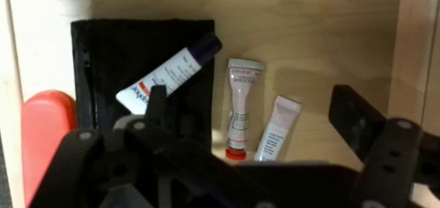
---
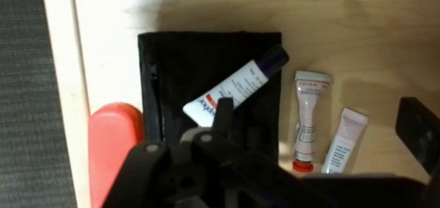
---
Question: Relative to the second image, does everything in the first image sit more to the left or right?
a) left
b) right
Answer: a

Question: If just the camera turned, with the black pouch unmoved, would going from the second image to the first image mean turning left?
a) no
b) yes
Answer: a

